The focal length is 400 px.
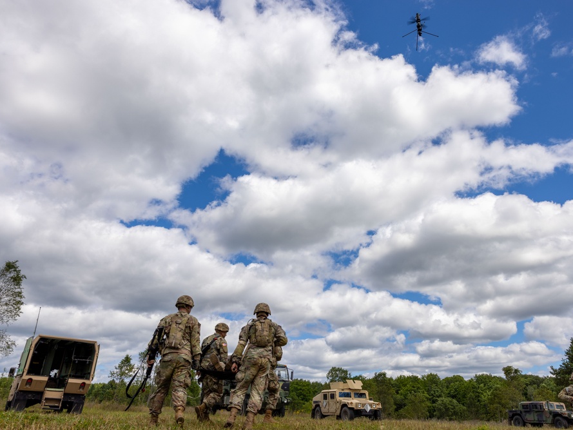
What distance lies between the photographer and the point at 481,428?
9.20m

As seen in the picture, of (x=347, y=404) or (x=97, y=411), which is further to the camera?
(x=347, y=404)

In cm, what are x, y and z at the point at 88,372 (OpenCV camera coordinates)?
(-784, 631, 1601)

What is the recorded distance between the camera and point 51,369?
633 inches

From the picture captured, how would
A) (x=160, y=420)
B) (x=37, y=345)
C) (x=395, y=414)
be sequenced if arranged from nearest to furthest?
(x=160, y=420), (x=37, y=345), (x=395, y=414)

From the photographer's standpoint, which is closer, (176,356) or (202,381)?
(176,356)

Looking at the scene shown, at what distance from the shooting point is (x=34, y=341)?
13912 millimetres

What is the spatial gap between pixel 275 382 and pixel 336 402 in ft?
42.3

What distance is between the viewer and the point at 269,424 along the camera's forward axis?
9181 millimetres

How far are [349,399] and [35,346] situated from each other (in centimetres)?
1564

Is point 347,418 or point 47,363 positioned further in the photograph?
point 347,418

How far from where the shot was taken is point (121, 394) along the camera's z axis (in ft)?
109

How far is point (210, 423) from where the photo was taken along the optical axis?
887 centimetres

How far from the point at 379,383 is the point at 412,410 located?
9.67m

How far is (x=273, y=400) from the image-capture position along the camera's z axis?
1109 cm

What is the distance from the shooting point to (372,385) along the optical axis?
222 ft

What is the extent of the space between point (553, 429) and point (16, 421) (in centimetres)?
1834

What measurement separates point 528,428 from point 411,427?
9240 millimetres

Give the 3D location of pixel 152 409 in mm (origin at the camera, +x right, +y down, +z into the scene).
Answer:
(-2749, 4006, 8251)

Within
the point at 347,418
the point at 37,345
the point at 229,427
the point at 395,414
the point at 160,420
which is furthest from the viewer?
the point at 395,414

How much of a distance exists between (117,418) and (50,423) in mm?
2355

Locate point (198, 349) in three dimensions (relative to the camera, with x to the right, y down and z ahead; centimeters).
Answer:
(-192, 297, 878)

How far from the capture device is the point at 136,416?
12144 millimetres
